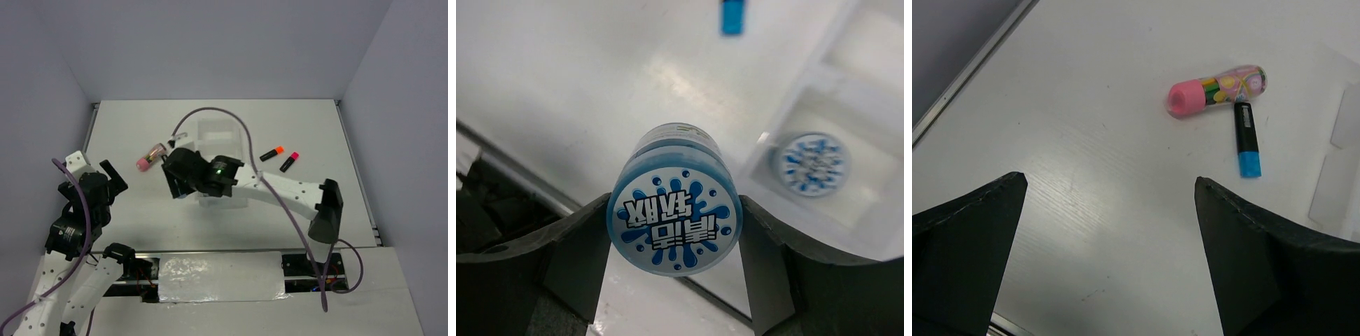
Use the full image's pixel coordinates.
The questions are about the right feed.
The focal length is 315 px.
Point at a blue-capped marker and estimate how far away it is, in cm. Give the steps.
Location: (1248, 140)
Edge pixels: (1244, 102), (1250, 177)
Size in pixels = sqrt((1250 - 1244)^2 + (177 - 102)^2) = 75 px
Physical size: about 10.4 cm
Depth = focal length * physical size / size in pixels = 315 * 10.4 / 75 = 43.7 cm
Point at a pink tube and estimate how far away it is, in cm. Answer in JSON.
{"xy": [1217, 89], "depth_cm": 40.0}
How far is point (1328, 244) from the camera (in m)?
0.067
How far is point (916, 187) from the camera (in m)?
0.353
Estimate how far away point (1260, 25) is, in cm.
49.2
